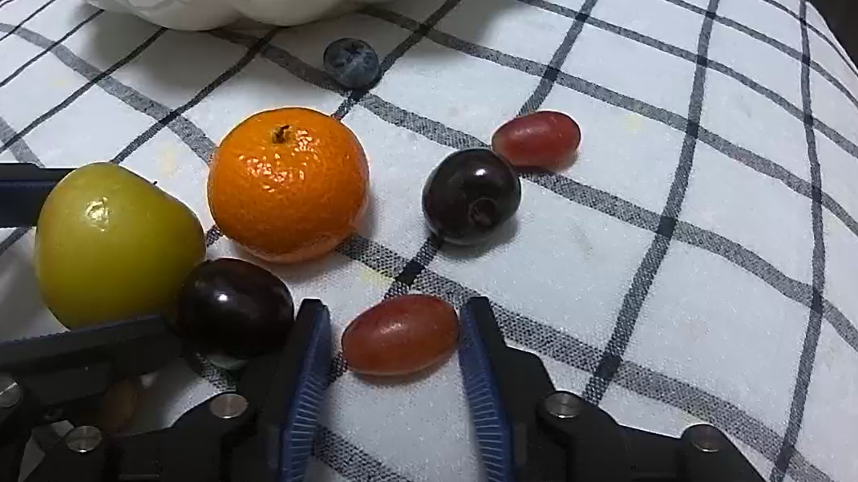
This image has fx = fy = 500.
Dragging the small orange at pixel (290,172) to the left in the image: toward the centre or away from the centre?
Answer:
away from the centre
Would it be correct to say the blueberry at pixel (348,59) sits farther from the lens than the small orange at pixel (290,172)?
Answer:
yes
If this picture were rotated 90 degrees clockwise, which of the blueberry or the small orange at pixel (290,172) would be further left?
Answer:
the small orange
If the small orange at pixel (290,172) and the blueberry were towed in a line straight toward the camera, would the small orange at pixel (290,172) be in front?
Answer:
yes
